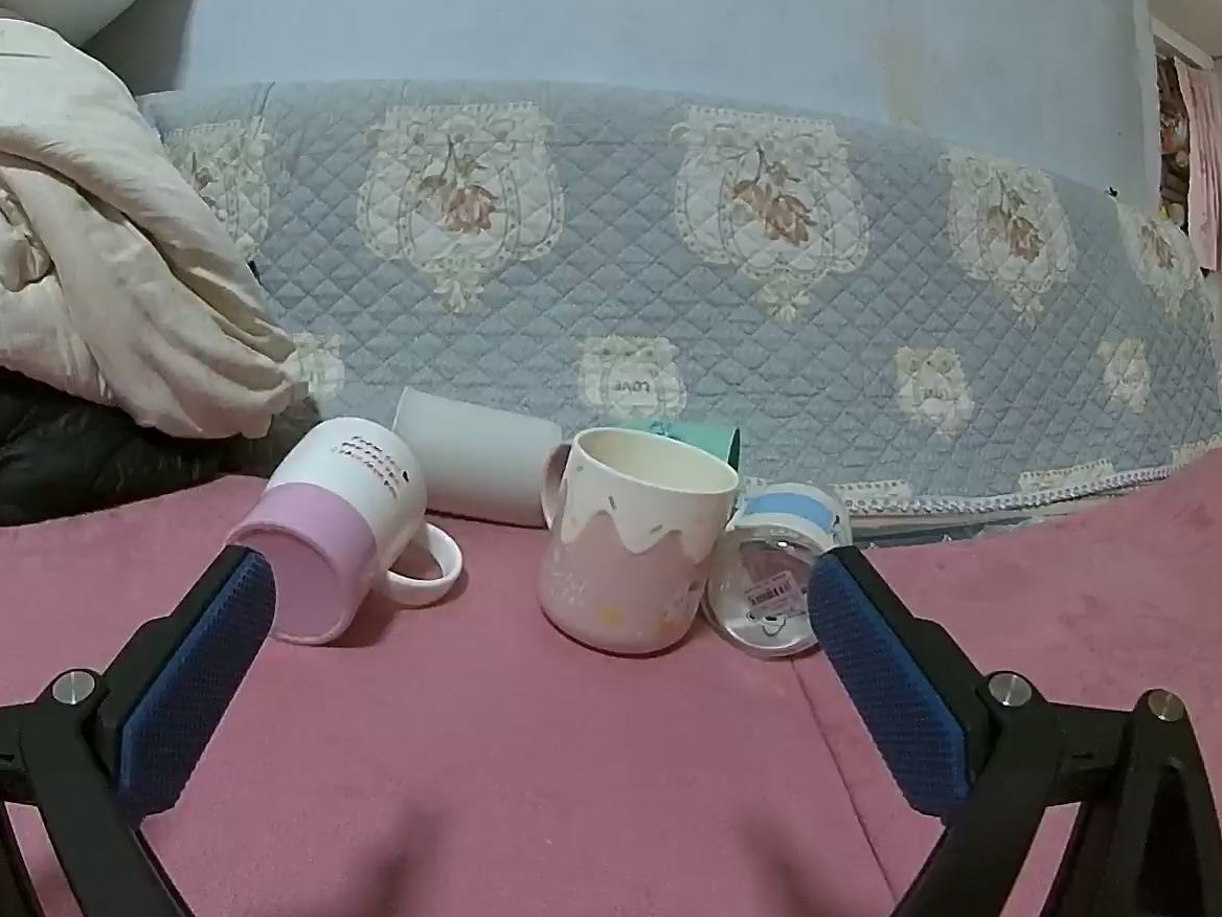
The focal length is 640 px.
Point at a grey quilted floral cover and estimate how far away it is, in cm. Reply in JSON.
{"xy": [918, 326], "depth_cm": 53.0}
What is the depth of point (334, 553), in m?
0.24
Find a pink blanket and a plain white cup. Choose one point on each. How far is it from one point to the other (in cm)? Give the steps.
Pink blanket: pixel (458, 812), depth ≈ 17.4 cm
Plain white cup: pixel (488, 463), depth ≈ 39.8 cm
Gap in the image plane ≈ 8.7 cm
Depth gap = 39.8 − 17.4 = 22.4 cm
Straight-line distance = √(gap in the image plane² + depth gap²) = √(8.7² + 22.4²) = 24.0 cm
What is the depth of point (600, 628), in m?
0.28
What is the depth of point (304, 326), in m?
0.56
